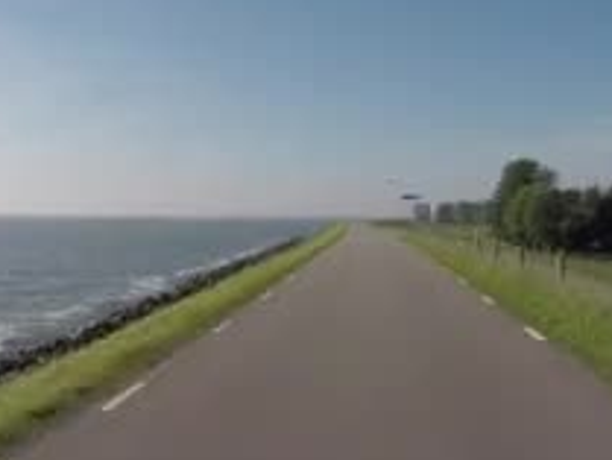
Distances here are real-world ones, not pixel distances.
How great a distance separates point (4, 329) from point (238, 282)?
8.43m

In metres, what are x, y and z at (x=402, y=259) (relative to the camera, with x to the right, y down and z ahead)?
(5.54, 1.73, 51.61)

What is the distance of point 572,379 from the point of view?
12339 millimetres

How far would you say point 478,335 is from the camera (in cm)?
1723

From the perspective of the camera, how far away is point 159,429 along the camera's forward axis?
9.43 m

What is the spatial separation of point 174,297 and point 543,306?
15.6 m

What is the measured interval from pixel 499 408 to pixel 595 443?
176cm

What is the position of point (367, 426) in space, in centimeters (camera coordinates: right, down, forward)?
(64, 205, 941)

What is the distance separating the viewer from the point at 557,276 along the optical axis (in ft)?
91.8

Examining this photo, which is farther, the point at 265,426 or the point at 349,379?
the point at 349,379

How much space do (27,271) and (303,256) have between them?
81.7 ft

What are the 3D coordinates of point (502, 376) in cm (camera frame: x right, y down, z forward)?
(272, 204, 1250)

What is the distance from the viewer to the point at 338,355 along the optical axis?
48.0 ft

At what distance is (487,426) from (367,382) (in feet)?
9.60

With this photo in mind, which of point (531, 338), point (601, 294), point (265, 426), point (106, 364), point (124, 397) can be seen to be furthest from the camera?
point (601, 294)

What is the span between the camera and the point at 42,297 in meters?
45.9

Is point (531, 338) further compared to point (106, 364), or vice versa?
point (531, 338)

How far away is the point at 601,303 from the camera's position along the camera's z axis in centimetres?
1957

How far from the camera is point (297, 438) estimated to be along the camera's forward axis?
350 inches

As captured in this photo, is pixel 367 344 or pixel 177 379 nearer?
pixel 177 379

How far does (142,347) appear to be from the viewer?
1593 cm

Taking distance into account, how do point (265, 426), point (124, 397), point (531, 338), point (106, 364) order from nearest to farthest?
1. point (265, 426)
2. point (124, 397)
3. point (106, 364)
4. point (531, 338)

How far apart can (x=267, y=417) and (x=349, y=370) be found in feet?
11.1
